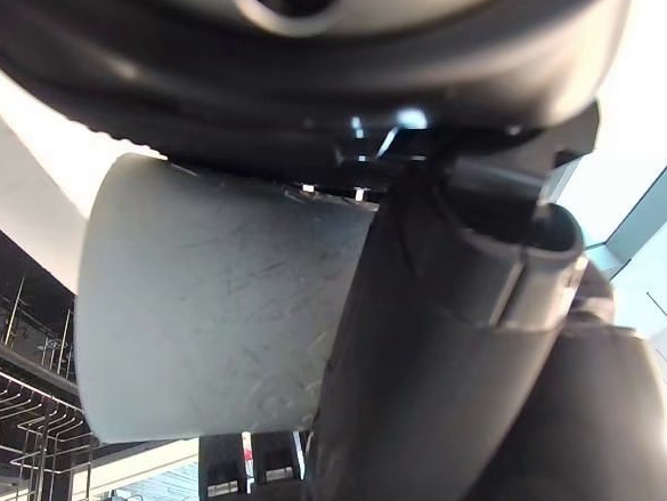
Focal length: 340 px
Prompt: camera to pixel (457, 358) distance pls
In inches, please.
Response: 2.2 inches

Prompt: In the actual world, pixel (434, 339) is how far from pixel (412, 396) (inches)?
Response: 0.5 inches

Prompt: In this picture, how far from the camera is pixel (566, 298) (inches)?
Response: 2.1 inches

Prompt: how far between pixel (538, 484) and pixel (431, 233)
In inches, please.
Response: 2.0 inches

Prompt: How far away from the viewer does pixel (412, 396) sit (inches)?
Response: 2.3 inches

